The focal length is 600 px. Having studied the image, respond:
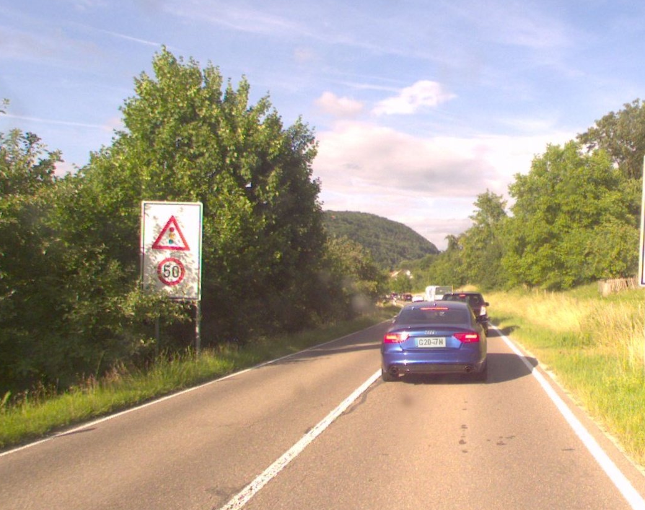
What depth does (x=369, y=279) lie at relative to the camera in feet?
158

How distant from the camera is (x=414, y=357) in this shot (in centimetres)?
934

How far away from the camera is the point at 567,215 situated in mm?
44543

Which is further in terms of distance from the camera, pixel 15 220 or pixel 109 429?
pixel 15 220

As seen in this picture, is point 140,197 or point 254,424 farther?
point 140,197

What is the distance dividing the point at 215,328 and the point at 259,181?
4837mm

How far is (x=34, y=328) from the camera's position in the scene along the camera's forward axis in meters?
12.6

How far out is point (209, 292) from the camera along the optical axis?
16057mm

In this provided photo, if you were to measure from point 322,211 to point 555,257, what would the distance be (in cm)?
2602

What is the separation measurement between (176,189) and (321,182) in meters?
5.84

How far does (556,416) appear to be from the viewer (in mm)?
6719

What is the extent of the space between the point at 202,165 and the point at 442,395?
11986mm

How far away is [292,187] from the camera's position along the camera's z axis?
2036cm

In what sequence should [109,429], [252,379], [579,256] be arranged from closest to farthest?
[109,429] < [252,379] < [579,256]

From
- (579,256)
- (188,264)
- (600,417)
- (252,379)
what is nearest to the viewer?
(600,417)

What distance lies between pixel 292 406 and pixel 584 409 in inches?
154

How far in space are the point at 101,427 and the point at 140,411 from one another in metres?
0.93

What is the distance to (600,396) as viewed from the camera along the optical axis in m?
7.20

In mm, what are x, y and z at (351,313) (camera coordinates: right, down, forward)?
(2029, 3455, 36289)

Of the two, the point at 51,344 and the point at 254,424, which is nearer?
the point at 254,424

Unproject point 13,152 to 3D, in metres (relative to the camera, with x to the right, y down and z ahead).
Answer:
(-5.66, -1.89, 13.42)

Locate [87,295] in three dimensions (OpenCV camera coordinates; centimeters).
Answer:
(-413, 77, 1245)

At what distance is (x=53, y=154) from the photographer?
13.6 m
